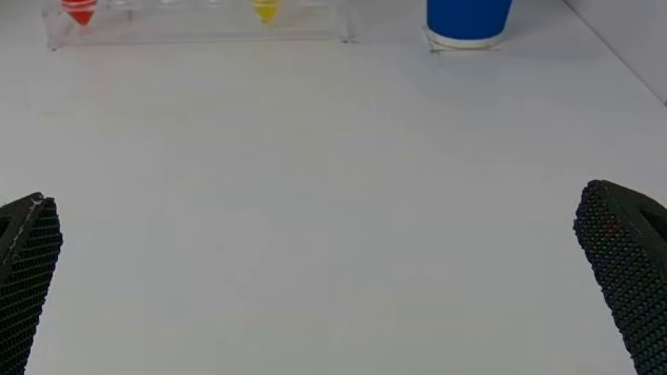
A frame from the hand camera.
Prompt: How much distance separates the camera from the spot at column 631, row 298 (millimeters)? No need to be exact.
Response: The estimated depth of the spot at column 631, row 298 from the camera is 111 mm.

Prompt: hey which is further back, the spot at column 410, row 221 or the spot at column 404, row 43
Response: As for the spot at column 410, row 221 and the spot at column 404, row 43, the farther away is the spot at column 404, row 43.

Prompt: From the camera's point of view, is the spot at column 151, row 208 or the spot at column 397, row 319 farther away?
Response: Of the pair the spot at column 397, row 319 and the spot at column 151, row 208, the one farther out is the spot at column 151, row 208.

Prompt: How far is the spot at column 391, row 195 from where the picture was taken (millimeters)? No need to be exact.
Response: Measured from the camera, the spot at column 391, row 195 is 369 mm away.

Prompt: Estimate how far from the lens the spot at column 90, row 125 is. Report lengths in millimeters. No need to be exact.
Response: The spot at column 90, row 125 sits 422 mm from the camera.

